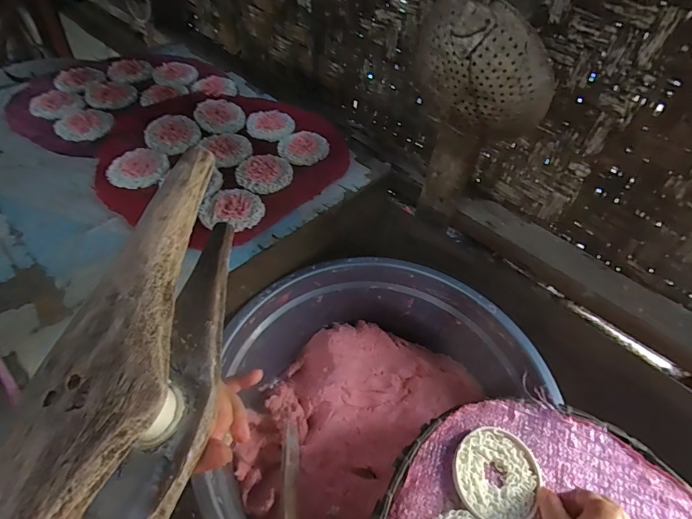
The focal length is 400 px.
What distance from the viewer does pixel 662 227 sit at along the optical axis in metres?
0.590

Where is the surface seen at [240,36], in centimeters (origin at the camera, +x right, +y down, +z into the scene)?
(-25.7, -54.3, 97.3)

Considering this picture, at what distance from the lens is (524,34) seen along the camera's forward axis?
402mm

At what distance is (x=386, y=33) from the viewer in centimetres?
70.8

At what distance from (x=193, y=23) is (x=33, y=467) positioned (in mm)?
1221

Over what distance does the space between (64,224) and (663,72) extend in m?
0.768

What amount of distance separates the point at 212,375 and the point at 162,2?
1151 millimetres

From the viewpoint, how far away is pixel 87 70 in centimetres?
69.5

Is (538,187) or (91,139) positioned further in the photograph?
(538,187)

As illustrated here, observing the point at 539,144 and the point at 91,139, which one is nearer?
the point at 91,139

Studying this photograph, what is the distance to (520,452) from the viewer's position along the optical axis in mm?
415

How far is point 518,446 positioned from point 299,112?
0.583m

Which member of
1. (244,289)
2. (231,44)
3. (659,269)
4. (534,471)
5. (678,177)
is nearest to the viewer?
(534,471)

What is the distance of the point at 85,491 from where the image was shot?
164mm

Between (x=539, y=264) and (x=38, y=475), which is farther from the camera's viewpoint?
(x=539, y=264)

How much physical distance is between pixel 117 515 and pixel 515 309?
22.77 inches

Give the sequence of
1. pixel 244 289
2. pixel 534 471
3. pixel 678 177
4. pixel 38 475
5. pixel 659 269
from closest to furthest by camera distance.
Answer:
pixel 38 475, pixel 534 471, pixel 244 289, pixel 678 177, pixel 659 269

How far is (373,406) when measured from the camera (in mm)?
564

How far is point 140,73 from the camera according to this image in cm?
71.2

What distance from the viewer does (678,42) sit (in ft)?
1.569

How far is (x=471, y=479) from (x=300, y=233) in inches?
13.23

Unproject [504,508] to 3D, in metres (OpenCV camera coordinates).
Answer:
(0.151, 0.237, 0.382)

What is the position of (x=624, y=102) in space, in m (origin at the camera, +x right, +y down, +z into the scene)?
(0.378, -0.213, 0.547)
